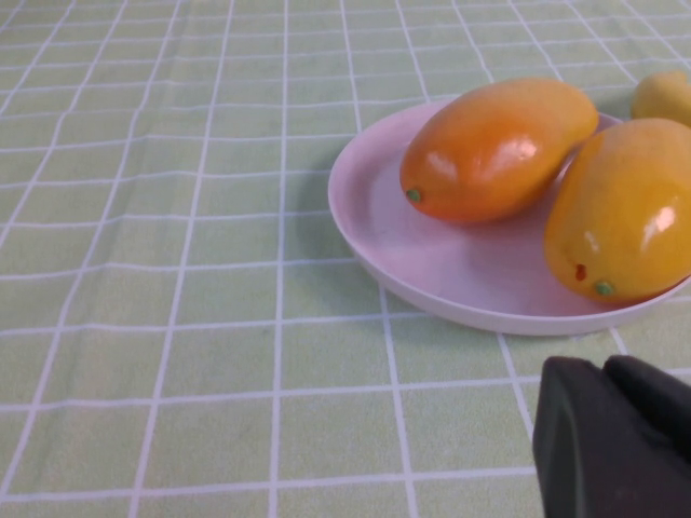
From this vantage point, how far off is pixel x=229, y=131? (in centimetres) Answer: 41.3 cm.
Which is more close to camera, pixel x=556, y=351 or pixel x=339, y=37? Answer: Pixel x=556, y=351.
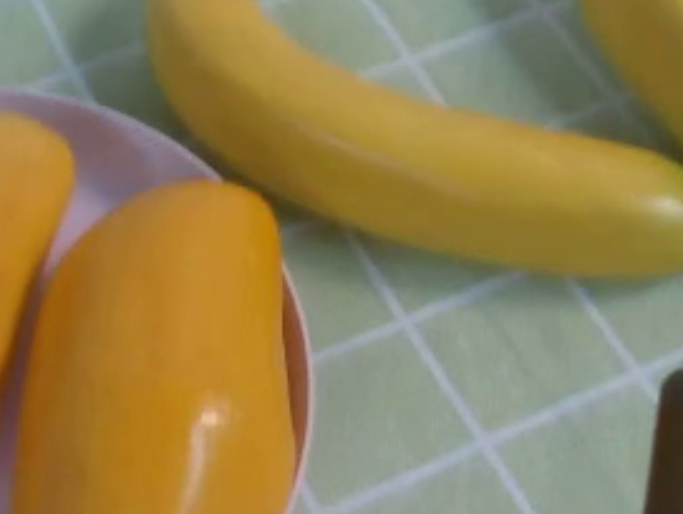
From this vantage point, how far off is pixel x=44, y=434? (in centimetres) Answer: 33.2 cm.
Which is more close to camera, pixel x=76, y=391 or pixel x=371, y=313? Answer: Pixel x=76, y=391.
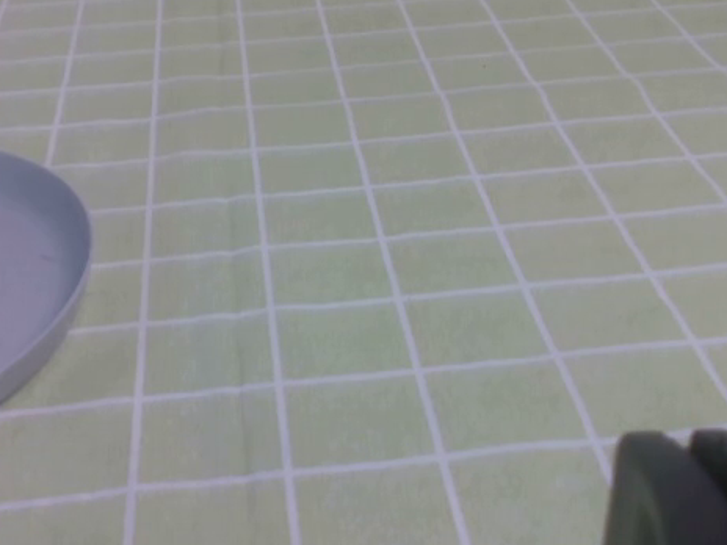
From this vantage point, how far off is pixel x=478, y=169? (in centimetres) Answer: 45.4 cm.
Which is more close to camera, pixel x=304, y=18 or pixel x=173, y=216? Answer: Pixel x=173, y=216.
